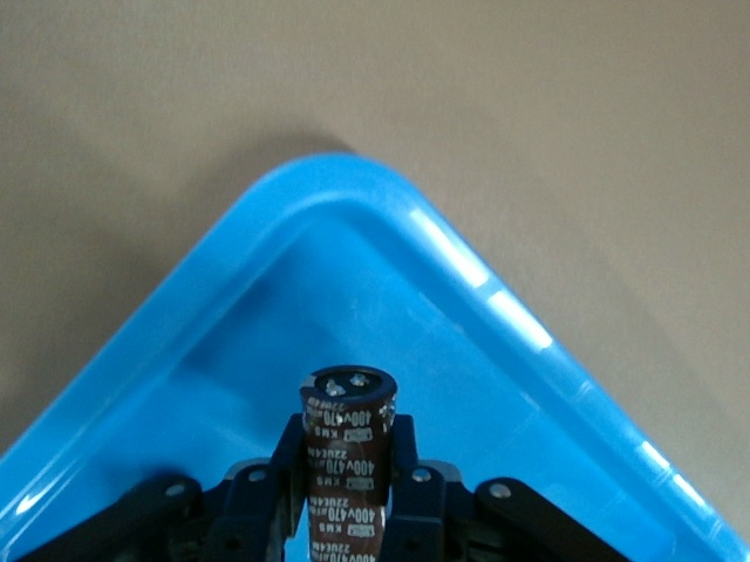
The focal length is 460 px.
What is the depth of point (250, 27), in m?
0.145
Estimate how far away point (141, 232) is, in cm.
15.8
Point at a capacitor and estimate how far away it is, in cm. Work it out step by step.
Location: (347, 401)
Endpoints: (308, 463), (389, 463)
Size in pixels = 389 - 308 = 81 px
Actual size ≈ 2.4 cm
Depth = focal length * actual size / size in pixels = 460 * 2.4 / 81 = 13.6 cm
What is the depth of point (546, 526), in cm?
9.7
